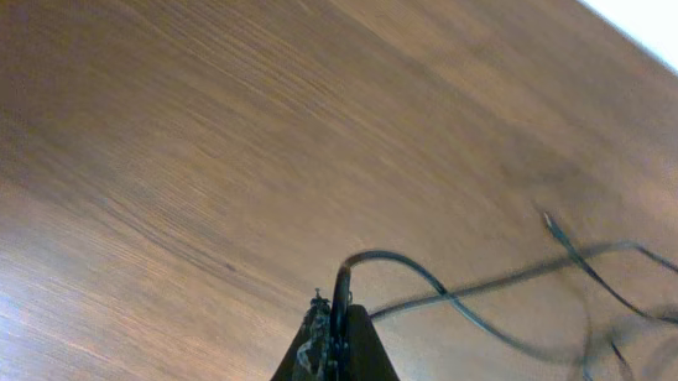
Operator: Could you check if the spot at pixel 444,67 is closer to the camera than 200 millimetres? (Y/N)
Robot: N
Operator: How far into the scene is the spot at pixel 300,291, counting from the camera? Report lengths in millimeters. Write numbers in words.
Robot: three hundred seventy-seven millimetres
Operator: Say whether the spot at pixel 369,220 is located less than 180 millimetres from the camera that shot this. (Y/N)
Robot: N
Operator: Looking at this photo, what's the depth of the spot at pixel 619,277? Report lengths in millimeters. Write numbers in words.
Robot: four hundred thirty-one millimetres
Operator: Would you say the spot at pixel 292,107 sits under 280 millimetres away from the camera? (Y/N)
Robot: N
